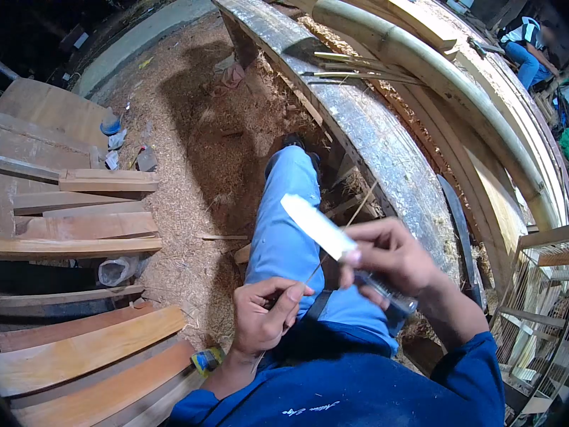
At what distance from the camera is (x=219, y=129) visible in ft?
3.511

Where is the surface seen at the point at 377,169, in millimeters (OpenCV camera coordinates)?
(170, -82, 371)

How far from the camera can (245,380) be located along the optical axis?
0.267 m

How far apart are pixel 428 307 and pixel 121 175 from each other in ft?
4.224

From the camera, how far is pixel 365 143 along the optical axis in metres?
0.382

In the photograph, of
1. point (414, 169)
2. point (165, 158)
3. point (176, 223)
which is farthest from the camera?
point (165, 158)

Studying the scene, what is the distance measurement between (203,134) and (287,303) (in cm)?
110.7

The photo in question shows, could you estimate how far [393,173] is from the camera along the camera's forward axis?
36.6cm

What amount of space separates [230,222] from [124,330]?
0.643 meters

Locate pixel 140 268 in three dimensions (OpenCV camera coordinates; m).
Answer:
(-0.734, 0.278, 0.912)

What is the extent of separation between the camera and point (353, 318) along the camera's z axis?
395mm

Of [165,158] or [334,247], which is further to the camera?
[165,158]

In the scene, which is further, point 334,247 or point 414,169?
point 414,169

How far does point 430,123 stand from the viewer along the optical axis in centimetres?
40.7

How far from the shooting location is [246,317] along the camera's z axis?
9.12 inches

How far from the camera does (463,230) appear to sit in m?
0.325

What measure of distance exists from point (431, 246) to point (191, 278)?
91.2 centimetres

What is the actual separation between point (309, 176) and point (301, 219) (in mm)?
251

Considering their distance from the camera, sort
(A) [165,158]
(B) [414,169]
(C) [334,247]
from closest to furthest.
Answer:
1. (C) [334,247]
2. (B) [414,169]
3. (A) [165,158]

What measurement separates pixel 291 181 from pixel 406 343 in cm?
87.9

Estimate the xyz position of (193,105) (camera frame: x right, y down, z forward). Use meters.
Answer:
(-0.555, -0.664, 1.138)

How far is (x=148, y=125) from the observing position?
1.170m

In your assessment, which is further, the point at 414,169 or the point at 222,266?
the point at 222,266
